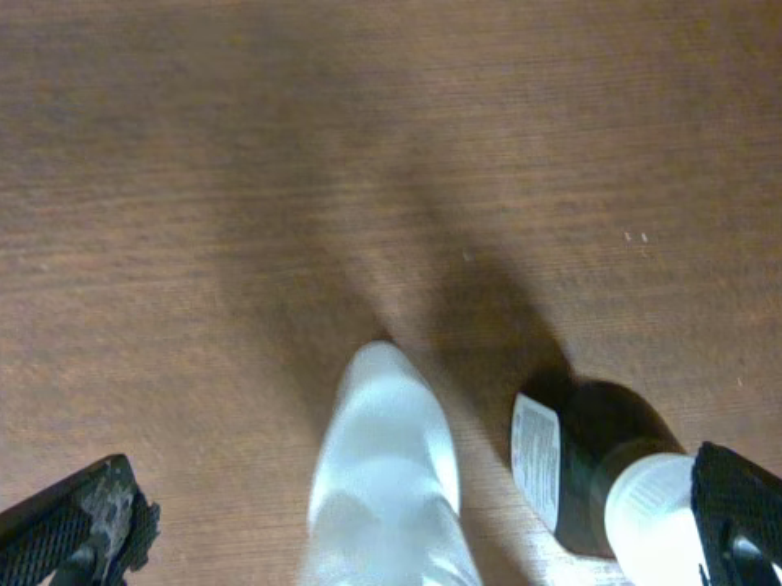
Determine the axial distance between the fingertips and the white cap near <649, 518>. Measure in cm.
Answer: About 1.2 cm.
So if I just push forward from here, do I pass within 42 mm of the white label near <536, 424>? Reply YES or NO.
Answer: NO
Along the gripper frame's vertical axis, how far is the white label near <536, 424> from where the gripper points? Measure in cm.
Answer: It's 4.4 cm down in the gripper's frame.
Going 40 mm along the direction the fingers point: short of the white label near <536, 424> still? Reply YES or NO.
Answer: YES
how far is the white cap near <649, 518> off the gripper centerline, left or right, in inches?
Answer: 2.2 in to the right, more or less.
